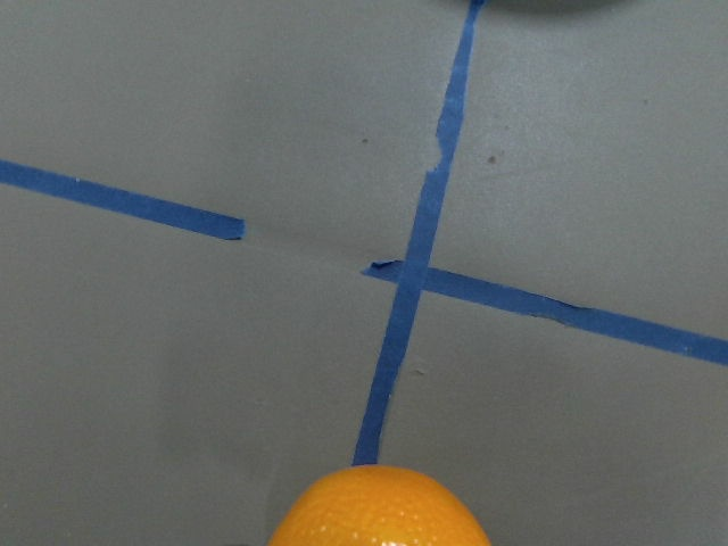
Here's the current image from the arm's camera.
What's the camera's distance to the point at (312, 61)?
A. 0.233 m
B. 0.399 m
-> A.
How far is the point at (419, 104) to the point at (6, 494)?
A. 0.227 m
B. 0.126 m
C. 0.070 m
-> A.
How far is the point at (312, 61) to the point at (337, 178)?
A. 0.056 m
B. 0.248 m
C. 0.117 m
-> A.
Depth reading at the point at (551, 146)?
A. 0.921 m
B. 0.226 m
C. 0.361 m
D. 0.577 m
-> B.
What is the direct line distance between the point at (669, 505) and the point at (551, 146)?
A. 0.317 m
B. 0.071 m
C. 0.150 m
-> C.
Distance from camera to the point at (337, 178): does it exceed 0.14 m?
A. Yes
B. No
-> A.
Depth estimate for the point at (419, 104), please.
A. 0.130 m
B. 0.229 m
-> B.
